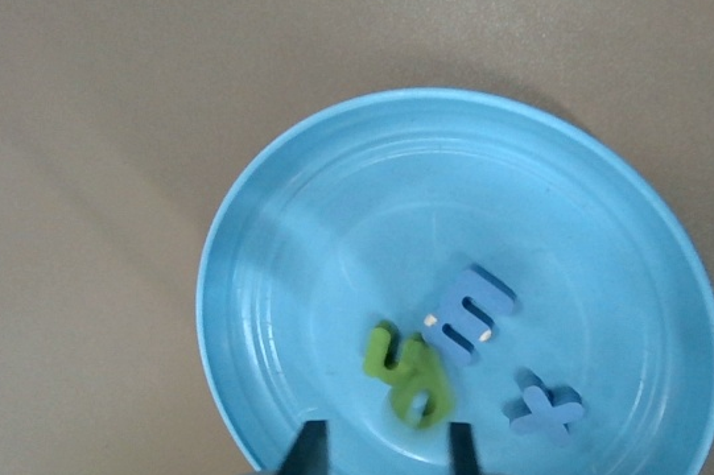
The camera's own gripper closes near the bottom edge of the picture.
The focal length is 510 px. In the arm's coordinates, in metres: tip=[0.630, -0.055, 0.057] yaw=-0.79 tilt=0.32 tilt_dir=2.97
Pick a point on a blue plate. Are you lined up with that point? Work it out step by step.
Blue plate: pixel (355, 218)
Spot straight below the gripper: (426, 389)
Error right in the image ≈ -0.027 m
Error up in the image ≈ 0.072 m
Image right, in the arm's axes = (cos(yaw), sin(yaw)) = (cos(-0.79), sin(-0.79)) = (0.704, -0.710)
Image up, in the arm's axes = (-sin(yaw), cos(yaw)) = (0.710, 0.704)
Move = error right * image right + error up * image up = -0.027 * (0.704, -0.710) + 0.072 * (0.710, 0.704) = (0.032, 0.070) m
New position = tip + move = (0.630, -0.055) + (0.032, 0.070) = (0.662, 0.015) m
Length of the move = sqrt(0.032^2 + 0.070^2) = 0.077 m
Lined up (within 0.02 m)? 0.077 >= 0.02, so no
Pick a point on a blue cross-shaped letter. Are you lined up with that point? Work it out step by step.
Blue cross-shaped letter: pixel (549, 416)
Spot straight below the gripper: (426, 389)
Error right in the image ≈ 0.051 m
Error up in the image ≈ -0.004 m
Image right, in the arm's axes = (cos(yaw), sin(yaw)) = (cos(-0.79), sin(-0.79)) = (0.704, -0.710)
Image up, in the arm's axes = (-sin(yaw), cos(yaw)) = (0.710, 0.704)
Move = error right * image right + error up * image up = 0.051 * (0.704, -0.710) + (-0.004) * (0.710, 0.704) = (0.033, -0.039) m
New position = tip + move = (0.630, -0.055) + (0.033, -0.039) = (0.663, -0.094) m
Length of the move = sqrt(0.033^2 + (-0.039)^2) = 0.051 m
Lined up (within 0.02 m)? 0.051 >= 0.02, so no
